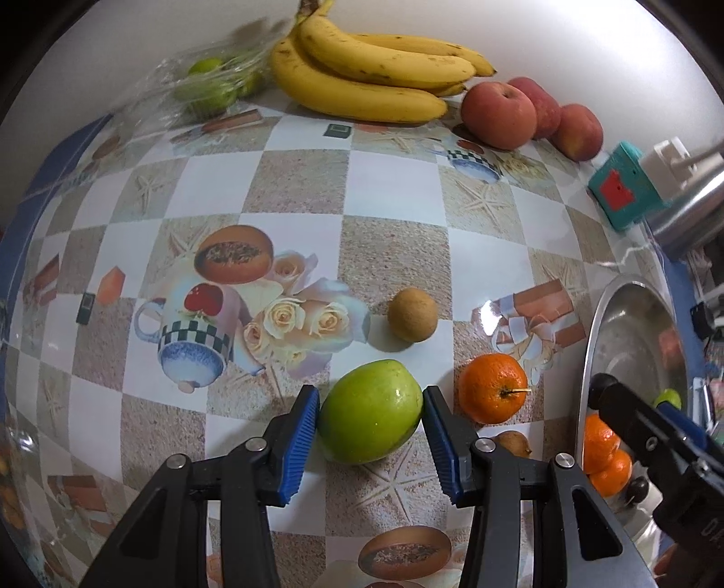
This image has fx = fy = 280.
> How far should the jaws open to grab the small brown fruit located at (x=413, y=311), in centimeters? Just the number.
2.5
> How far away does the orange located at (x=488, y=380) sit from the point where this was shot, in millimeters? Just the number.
119
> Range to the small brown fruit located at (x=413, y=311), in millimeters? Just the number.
129
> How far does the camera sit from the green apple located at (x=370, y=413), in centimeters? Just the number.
10.0
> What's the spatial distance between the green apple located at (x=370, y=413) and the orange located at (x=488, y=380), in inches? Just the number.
2.3
